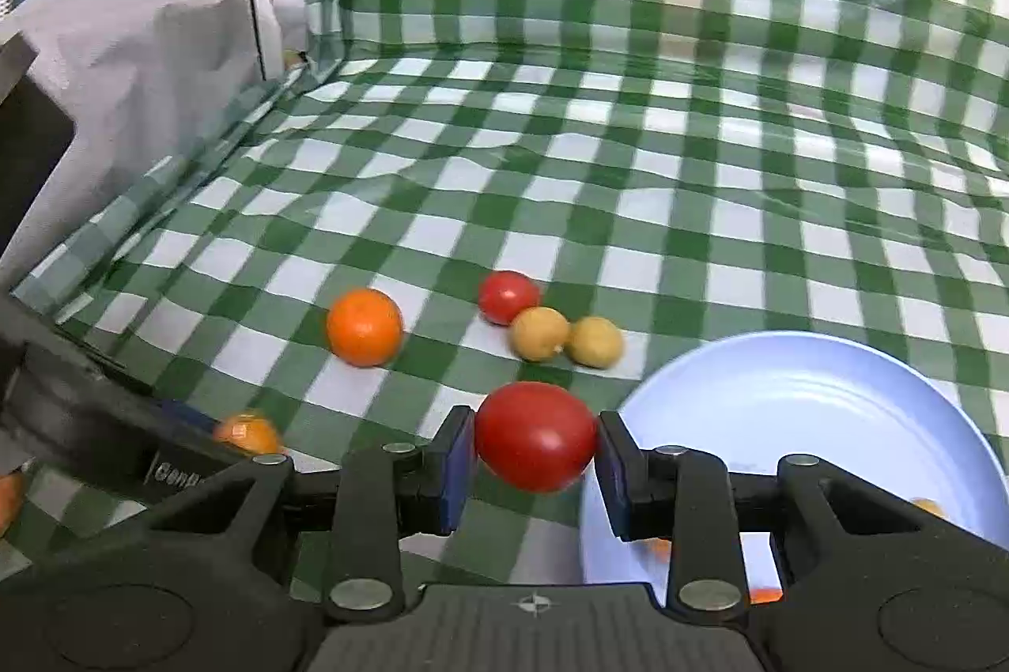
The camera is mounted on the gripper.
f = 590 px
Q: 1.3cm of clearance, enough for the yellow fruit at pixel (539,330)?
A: no
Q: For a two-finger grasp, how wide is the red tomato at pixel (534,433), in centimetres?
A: 2.9cm
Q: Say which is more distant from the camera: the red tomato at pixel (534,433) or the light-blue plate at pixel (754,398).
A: the light-blue plate
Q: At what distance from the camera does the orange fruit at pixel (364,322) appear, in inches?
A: 11.0in
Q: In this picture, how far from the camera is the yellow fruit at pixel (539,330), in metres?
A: 0.294m
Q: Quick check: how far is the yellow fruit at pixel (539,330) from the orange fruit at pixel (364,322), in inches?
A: 3.4in
